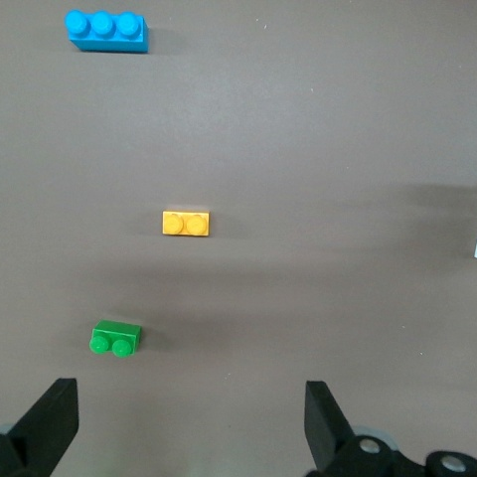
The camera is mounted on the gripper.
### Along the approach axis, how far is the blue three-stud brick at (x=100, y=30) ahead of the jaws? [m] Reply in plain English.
0.312 metres ahead.

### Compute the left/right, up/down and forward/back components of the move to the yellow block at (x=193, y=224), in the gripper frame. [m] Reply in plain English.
It's 0.024 metres to the left, 0.056 metres up and 0.367 metres forward in the gripper's frame.

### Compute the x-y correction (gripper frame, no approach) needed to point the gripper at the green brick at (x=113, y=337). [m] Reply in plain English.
The sideways and vertical offset from the gripper's axis to the green brick at (x=113, y=337) is 0.137 metres to the left and 0.103 metres down.

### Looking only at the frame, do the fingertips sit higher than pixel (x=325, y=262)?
No.

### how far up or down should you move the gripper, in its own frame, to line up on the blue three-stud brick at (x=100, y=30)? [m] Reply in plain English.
You'd move 0.287 metres up.

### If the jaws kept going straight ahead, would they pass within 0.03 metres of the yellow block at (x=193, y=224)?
no

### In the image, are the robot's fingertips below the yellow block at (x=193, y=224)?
Yes.

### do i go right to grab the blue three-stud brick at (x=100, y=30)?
no

